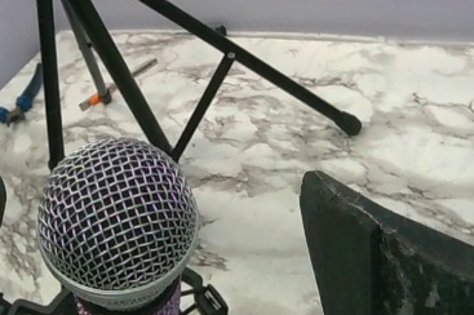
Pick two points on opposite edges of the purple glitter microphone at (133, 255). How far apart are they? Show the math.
Actual size ~ 4.3 cm
Edge pixels: (68, 288), (198, 223)
Size in the image = sqrt((198 - 68)**2 + (288 - 223)**2) = 145 px
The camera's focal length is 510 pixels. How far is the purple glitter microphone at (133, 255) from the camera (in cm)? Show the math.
Depth = focal length * actual size / size in the image = 510 * 4.3 / 145 = 15.1 cm
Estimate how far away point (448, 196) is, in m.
0.423
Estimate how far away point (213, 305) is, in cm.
26.0
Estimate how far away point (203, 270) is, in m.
0.464
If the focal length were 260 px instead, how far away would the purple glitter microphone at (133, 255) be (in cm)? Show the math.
Depth = focal length * actual size / size in the image = 260 * 4.3 / 145 = 7.7 cm
